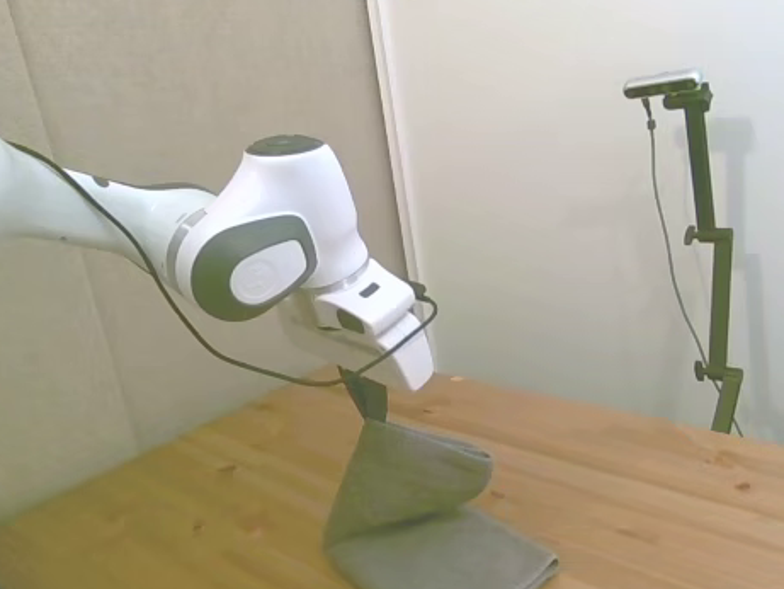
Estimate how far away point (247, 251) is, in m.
0.54
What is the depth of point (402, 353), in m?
0.63
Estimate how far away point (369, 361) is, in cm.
67.6
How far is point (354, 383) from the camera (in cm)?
74.1
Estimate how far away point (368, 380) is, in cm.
71.6
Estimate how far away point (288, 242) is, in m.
0.56
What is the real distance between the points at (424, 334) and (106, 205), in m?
0.30
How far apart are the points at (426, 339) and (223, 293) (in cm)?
20.2
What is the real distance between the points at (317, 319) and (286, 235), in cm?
11.7
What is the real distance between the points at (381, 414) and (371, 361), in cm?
11.6
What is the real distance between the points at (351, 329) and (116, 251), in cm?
21.9
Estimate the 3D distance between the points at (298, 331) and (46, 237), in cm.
26.8
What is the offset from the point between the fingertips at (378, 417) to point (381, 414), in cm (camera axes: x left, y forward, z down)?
-0.5, -1.1, -0.6
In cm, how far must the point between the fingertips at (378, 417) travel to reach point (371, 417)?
1.7
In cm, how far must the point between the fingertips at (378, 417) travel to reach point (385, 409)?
1.7
